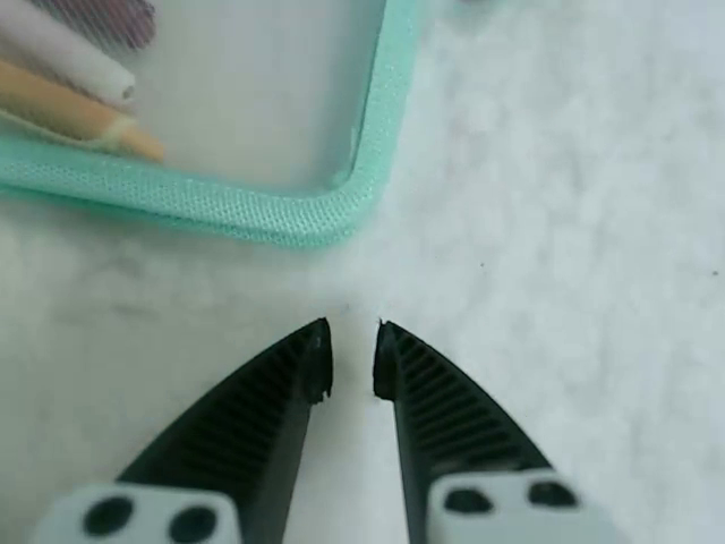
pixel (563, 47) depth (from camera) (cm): 18.4
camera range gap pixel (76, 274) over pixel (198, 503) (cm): 8.4
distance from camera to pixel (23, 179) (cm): 14.7
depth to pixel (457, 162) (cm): 17.6
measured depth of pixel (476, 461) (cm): 9.0
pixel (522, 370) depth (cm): 16.9
